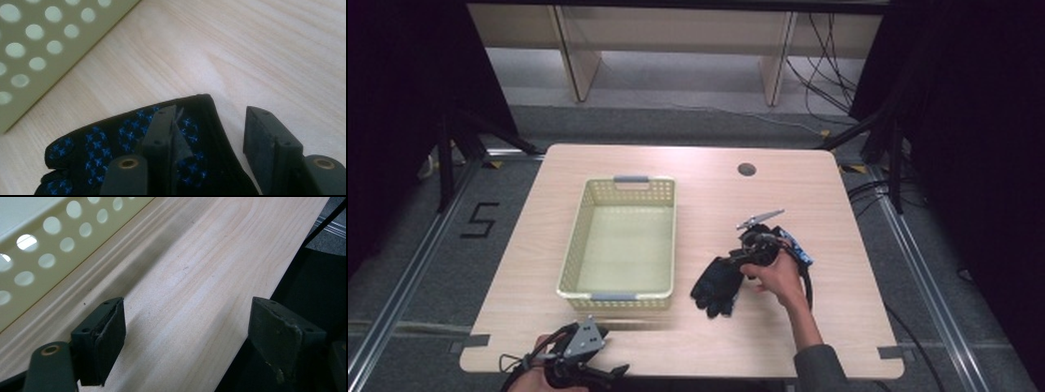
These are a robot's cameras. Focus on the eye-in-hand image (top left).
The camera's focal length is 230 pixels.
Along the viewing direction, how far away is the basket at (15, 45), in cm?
14.1 centimetres
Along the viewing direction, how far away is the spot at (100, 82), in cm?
16.7 centimetres
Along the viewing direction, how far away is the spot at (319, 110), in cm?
11.7 centimetres
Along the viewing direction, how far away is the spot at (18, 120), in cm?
17.5 centimetres
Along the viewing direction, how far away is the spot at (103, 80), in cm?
16.6 centimetres
